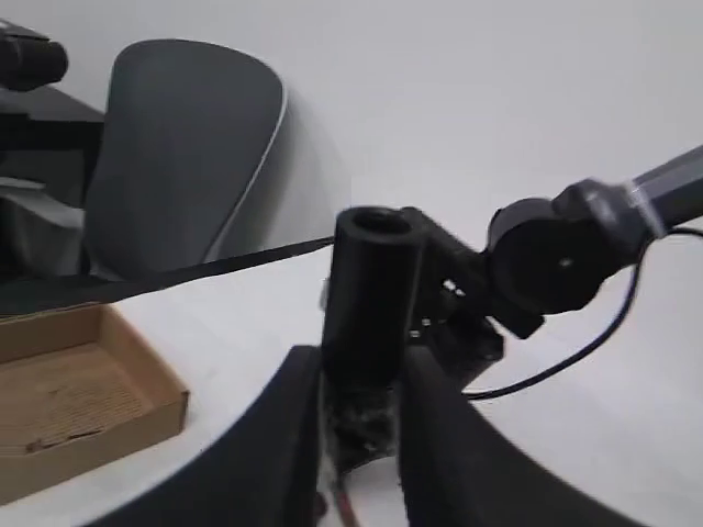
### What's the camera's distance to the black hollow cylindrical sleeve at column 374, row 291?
Maybe 103 mm.

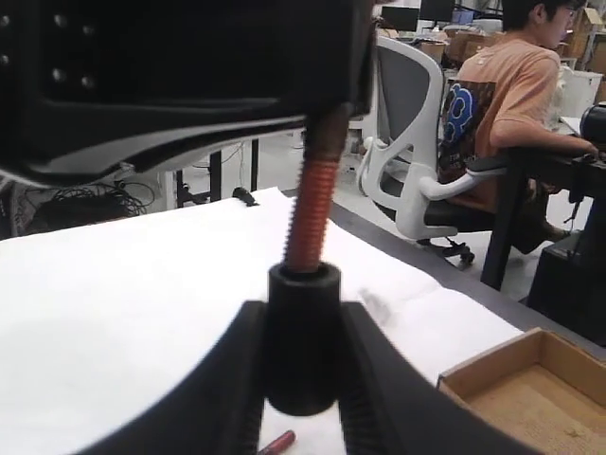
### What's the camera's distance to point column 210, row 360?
Maybe 87 mm.

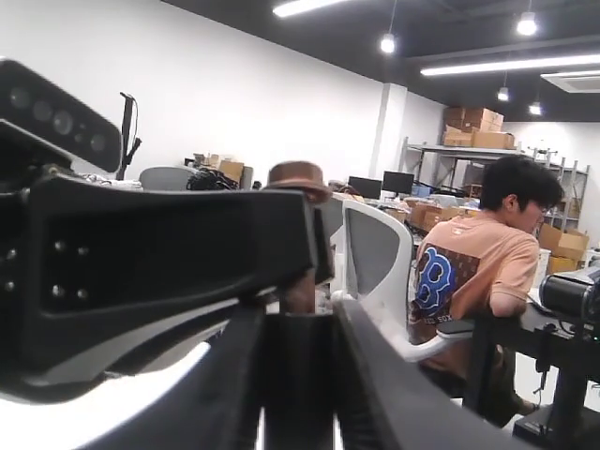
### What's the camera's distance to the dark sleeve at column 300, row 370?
Maybe 102 mm.

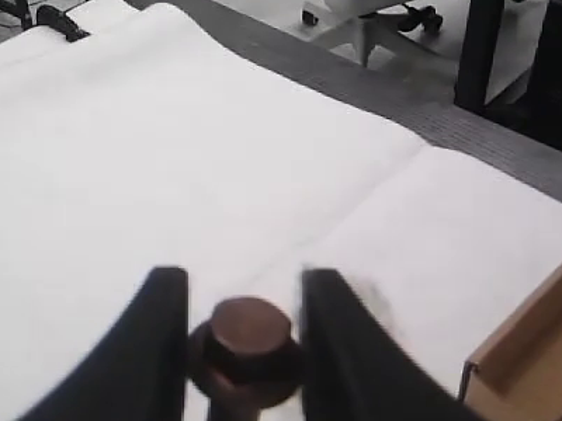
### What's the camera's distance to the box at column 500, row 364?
Maybe 380 mm.

